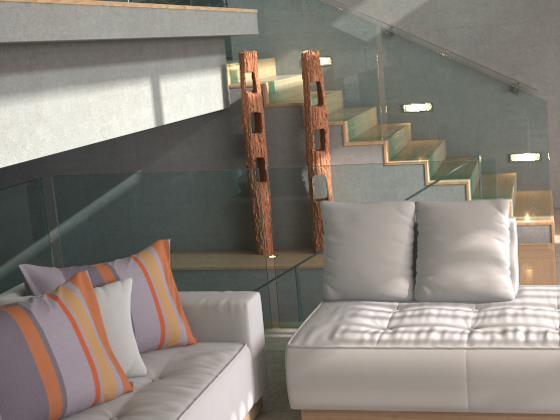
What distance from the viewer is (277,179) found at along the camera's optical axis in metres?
5.22

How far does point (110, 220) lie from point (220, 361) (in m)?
2.04

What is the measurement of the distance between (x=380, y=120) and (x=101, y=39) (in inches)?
114

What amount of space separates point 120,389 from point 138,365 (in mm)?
246

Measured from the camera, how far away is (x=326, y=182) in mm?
5135

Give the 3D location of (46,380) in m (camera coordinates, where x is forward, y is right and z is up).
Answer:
(3.21, -0.81, -0.59)

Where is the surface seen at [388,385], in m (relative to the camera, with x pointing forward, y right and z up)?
(3.78, 0.46, -0.75)

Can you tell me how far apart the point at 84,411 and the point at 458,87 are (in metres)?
4.42

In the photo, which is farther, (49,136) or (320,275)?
(320,275)

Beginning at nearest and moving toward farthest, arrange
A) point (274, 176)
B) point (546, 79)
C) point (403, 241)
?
point (403, 241) < point (274, 176) < point (546, 79)

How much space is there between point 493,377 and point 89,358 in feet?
5.28

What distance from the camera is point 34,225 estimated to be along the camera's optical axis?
217 inches

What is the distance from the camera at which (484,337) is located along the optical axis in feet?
12.2

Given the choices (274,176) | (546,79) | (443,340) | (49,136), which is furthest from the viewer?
(546,79)

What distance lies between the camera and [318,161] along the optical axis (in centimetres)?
702

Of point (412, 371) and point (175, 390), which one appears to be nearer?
point (175, 390)

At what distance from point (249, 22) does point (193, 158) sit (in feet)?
4.20

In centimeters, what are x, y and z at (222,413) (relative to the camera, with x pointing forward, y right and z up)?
(361, -23, -81)

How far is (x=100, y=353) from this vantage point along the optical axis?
3415mm

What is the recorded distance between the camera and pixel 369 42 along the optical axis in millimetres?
7016

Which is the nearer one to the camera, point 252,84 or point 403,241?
point 403,241

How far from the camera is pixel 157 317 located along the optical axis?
390 cm

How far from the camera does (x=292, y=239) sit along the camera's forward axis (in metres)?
5.26
